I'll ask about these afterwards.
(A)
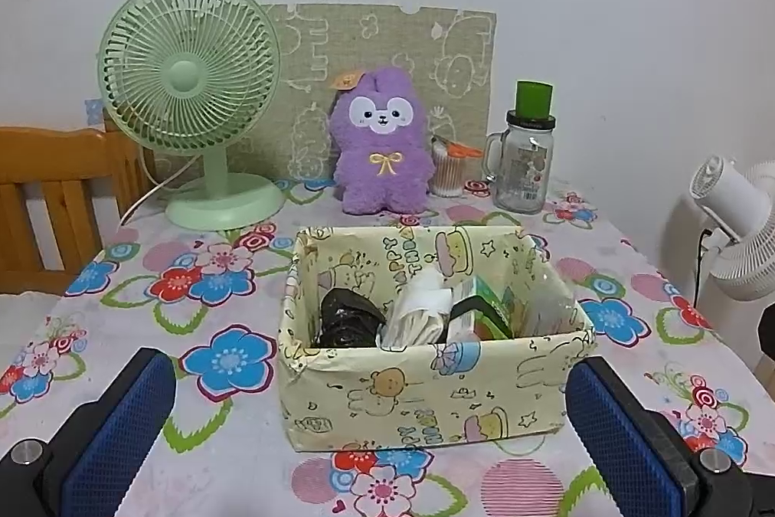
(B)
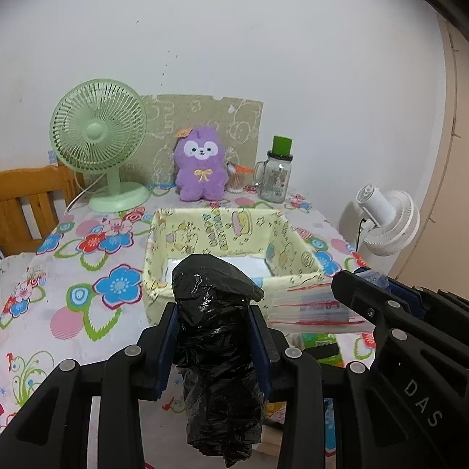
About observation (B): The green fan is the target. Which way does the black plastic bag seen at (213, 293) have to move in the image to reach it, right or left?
left
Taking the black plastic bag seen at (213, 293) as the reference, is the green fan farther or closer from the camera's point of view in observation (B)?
farther
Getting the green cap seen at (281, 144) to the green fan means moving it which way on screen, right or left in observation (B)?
left
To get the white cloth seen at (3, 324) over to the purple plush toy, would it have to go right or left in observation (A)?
right
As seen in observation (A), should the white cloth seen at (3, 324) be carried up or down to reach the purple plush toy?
up
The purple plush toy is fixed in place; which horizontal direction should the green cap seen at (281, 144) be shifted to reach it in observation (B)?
left
